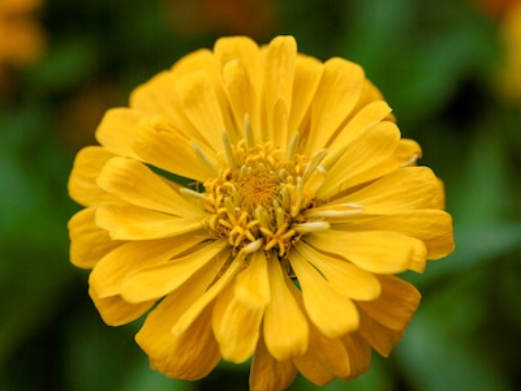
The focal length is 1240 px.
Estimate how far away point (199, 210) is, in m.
0.253
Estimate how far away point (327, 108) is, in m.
0.247
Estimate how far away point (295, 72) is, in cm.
24.8
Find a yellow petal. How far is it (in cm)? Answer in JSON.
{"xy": [181, 343], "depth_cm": 22.6}
